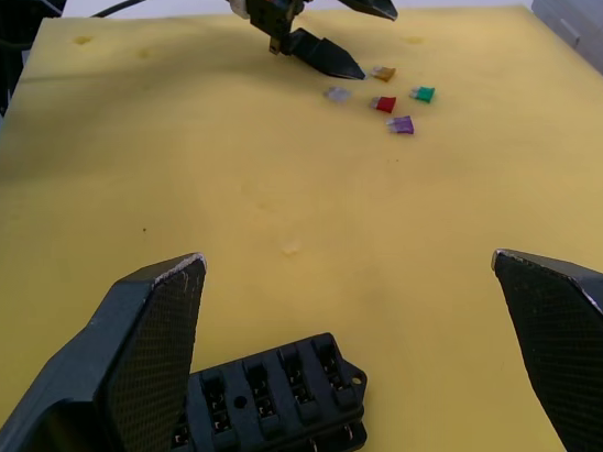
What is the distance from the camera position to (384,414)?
0.635 ft

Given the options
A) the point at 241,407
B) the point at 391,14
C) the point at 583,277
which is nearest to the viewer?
the point at 583,277

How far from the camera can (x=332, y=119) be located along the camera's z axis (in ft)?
1.112

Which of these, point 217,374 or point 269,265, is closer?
point 217,374

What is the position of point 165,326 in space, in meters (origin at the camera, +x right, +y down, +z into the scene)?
(-0.024, 0.018, 0.078)

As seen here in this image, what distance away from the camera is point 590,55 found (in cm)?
47.1

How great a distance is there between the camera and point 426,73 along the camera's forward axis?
39.5 cm

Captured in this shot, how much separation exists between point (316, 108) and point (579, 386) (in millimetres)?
302

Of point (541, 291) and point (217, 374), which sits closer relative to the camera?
point (541, 291)

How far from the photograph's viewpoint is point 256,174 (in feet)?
0.958

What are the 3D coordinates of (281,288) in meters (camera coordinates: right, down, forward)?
(-0.011, 0.034, 0.233)

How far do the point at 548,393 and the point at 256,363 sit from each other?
4.74 inches

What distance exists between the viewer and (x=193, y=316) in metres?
0.096

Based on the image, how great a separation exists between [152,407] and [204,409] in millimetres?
104

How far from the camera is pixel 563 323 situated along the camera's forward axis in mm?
75

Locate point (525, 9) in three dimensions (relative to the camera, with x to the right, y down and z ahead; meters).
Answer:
(0.269, -0.260, 0.516)

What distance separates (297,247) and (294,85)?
0.174 metres

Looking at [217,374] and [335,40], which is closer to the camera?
[217,374]

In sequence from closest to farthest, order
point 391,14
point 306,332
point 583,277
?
point 583,277 → point 306,332 → point 391,14

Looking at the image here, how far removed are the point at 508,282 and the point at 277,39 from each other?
32.7 cm

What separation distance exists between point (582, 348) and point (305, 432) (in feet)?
0.392

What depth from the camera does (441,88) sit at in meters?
0.379

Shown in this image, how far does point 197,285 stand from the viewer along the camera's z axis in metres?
0.099
